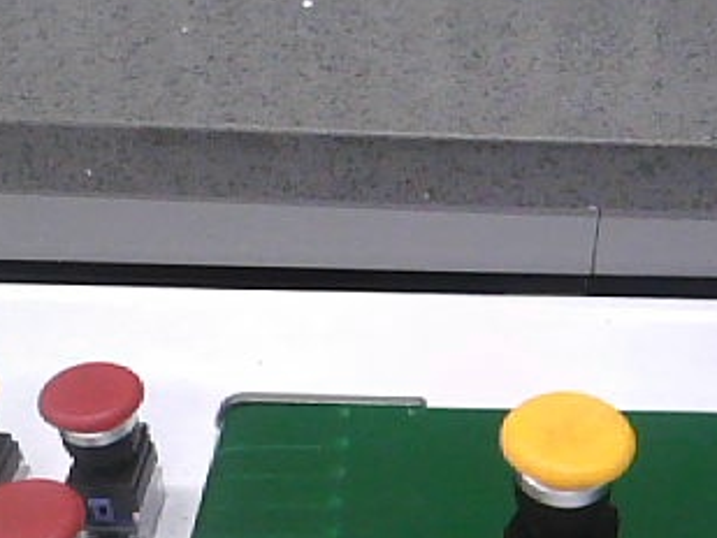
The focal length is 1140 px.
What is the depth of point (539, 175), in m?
0.563
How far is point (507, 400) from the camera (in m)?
0.548
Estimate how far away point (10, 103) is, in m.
0.557
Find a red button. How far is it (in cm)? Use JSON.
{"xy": [91, 397], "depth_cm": 43.3}
